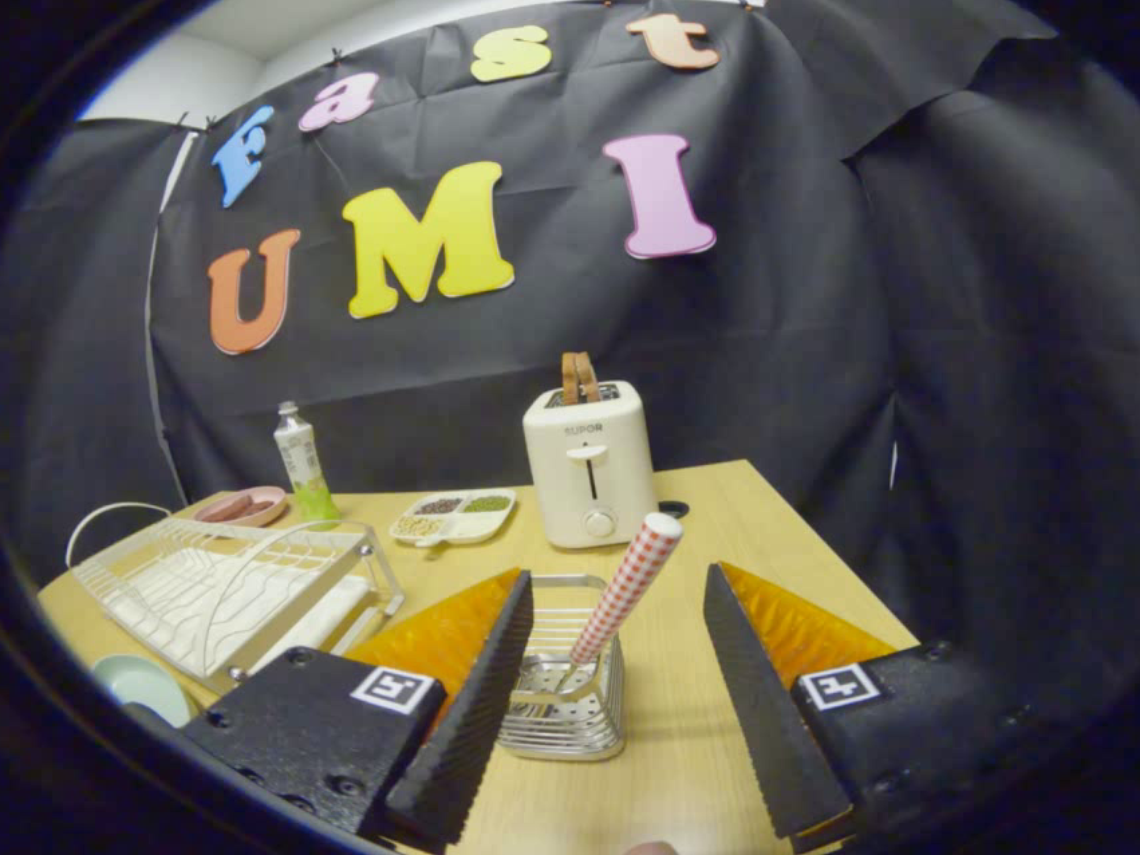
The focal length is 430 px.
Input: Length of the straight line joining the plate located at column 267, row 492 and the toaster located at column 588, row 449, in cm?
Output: approx. 71.5cm
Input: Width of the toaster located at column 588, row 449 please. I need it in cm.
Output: approx. 12.0cm
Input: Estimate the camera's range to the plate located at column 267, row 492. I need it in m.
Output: approx. 0.613m
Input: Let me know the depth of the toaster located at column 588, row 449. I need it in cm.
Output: approx. 40.6cm
